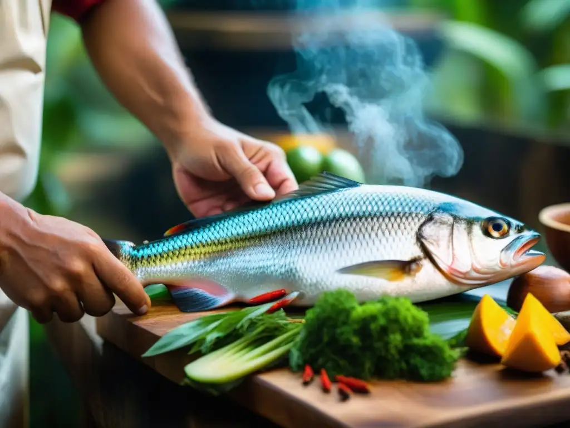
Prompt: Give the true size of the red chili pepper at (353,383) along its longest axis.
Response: 1.1 inches

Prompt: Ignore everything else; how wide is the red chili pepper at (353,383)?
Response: 0.4 inches

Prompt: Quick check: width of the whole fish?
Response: 4.0 inches

